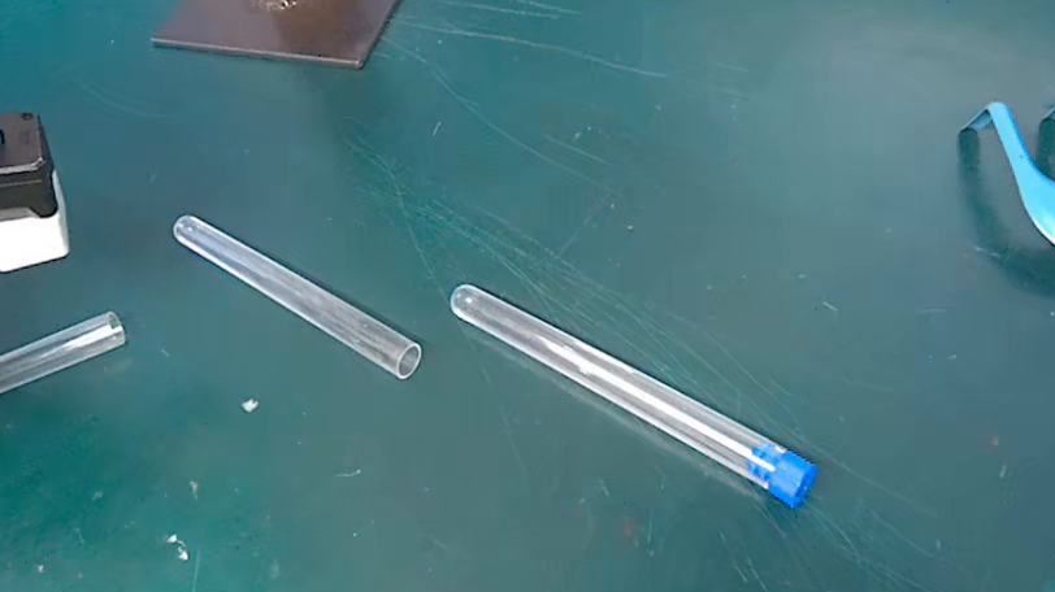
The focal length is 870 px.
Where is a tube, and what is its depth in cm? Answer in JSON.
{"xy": [763, 461], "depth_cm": 31.9}
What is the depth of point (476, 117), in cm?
45.5
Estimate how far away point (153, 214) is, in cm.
45.4
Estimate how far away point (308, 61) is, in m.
0.50
